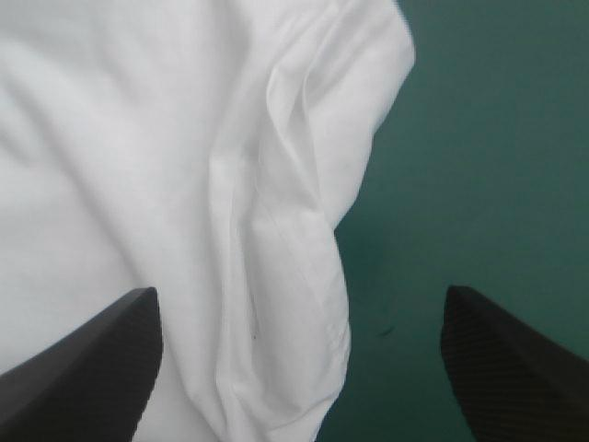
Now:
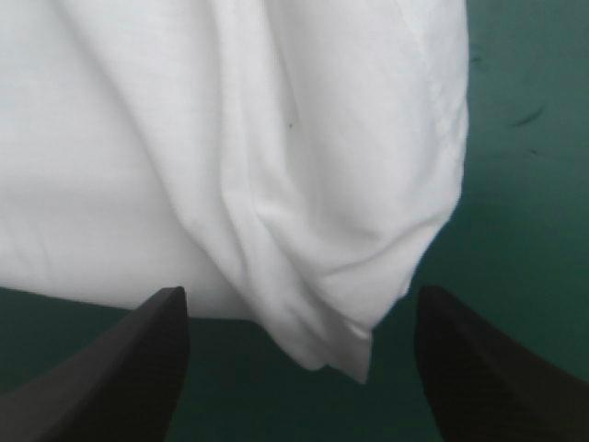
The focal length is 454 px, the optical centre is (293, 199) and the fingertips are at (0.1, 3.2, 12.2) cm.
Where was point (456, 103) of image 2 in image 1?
[342, 331]
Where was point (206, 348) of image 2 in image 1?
out of view
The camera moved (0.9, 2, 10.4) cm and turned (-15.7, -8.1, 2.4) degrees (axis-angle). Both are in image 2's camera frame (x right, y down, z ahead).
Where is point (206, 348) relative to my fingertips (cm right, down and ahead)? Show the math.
Match in image 1: out of view, so can't triangulate
Depth by eye ≈ 17.1 cm
Right of the camera = (x - centre x) · depth / focal length = (206 - 293) · 17.1 / 454 = -3.3 cm
Down from the camera = (y - centre y) · depth / focal length = (348 - 199) · 17.1 / 454 = 5.6 cm
Offset = (right, down, depth) - fingertips = (-3.3, 5.6, 17.1) - (0.1, 3.2, 12.2) = (-3.4, 2.4, 4.9) cm
Is that point where the fingertips would close? no
